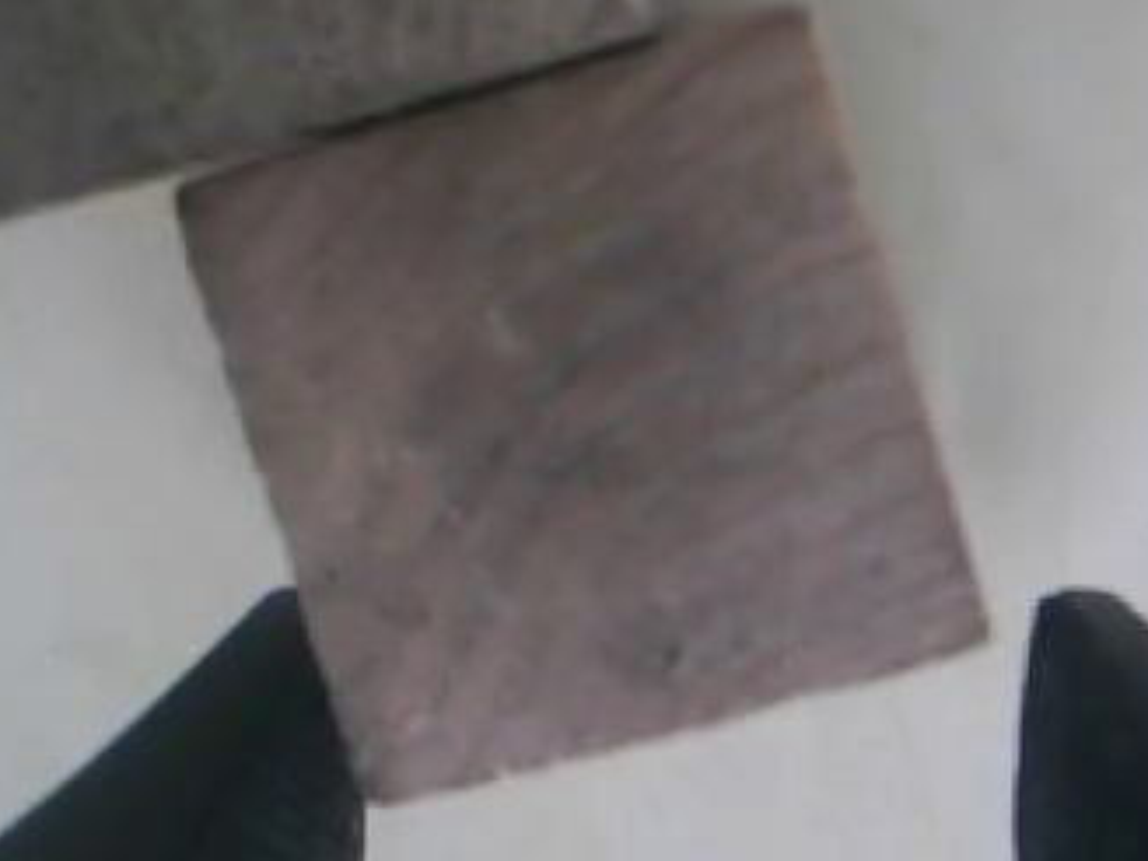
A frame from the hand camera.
> How far should the jaws open to grab the smallest cube?
3.8cm
> distance from camera to the smallest cube?
9.8cm
